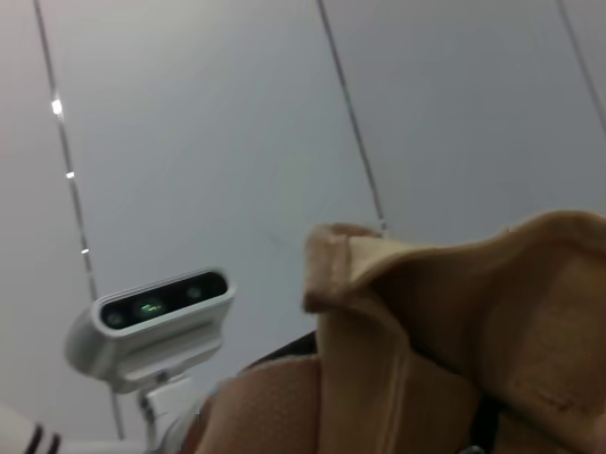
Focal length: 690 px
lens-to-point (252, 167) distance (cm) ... 94
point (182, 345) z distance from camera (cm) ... 32
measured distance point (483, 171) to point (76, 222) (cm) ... 48
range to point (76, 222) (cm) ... 82
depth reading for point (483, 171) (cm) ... 80
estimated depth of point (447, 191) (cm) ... 86
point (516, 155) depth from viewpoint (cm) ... 75
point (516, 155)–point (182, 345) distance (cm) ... 53
